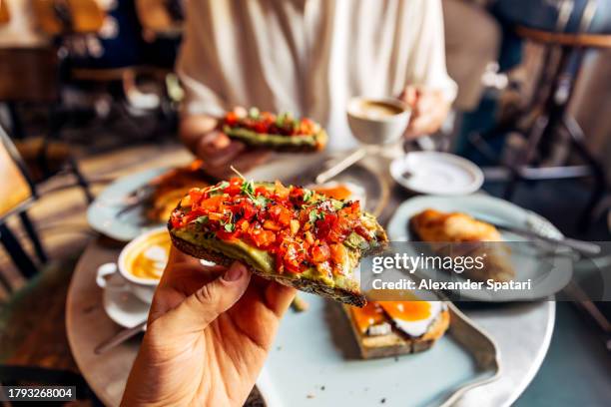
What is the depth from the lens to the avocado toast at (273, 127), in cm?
71.3
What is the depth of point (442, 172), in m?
0.737
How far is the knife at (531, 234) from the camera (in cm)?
54.5
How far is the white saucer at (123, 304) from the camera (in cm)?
48.6
